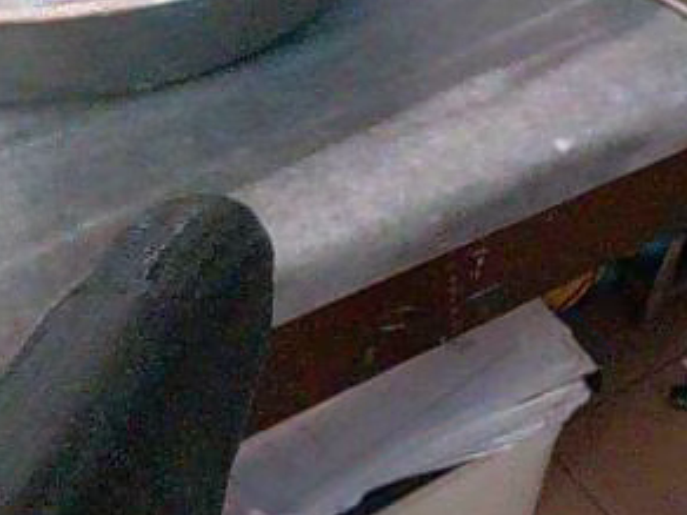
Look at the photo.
Find the real distance, not the image one, between the point at (664,410) and the point at (102,408).
1. 2898 mm
2. 1749 mm
3. 1055 mm
4. 637 mm
Answer: 3.
Give me the depth of the point at (664,410).
1. 1043 mm
2. 8627 mm
3. 2109 mm
4. 4265 mm
Answer: 1.
Roughly how far is the point at (19,19) from the point at (52,368) in the actual scene?
1. 54 mm
2. 26 mm
3. 113 mm
Answer: 3.
